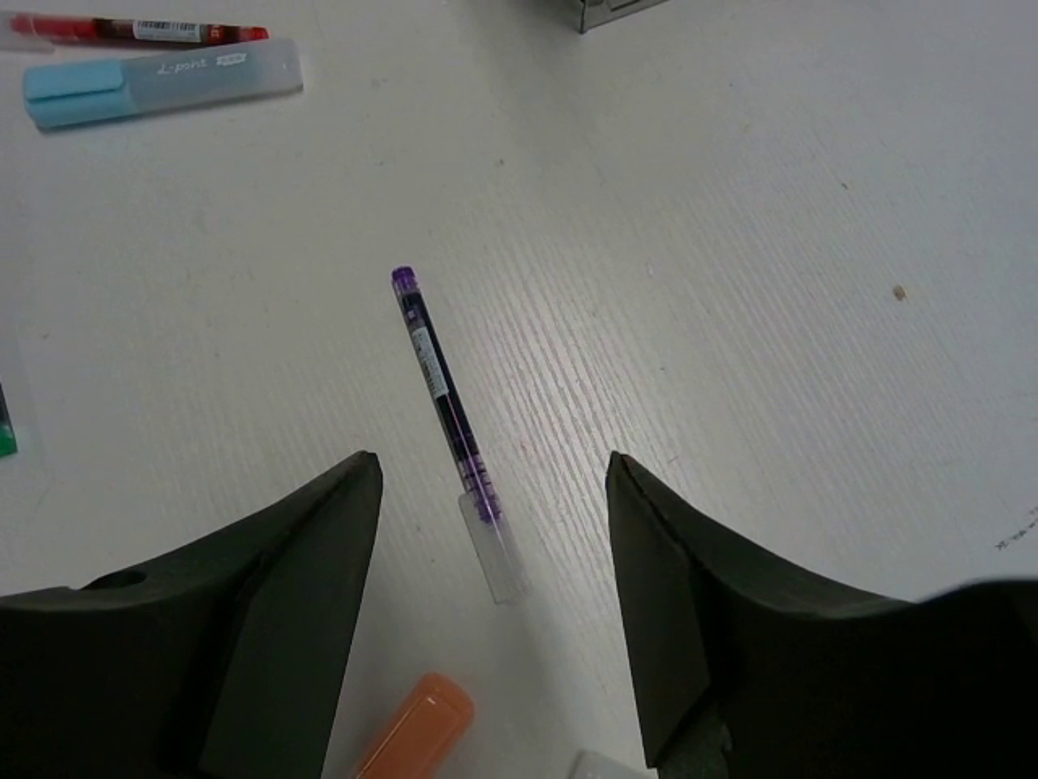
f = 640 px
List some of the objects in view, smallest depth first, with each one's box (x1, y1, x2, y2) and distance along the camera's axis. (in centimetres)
- orange highlighter: [354, 674, 475, 779]; 22.4 cm
- green marker: [0, 385, 18, 458]; 24.9 cm
- purple pen: [392, 266, 525, 604]; 25.1 cm
- light blue highlighter: [23, 39, 303, 128]; 26.9 cm
- red pen: [0, 11, 269, 49]; 28.8 cm

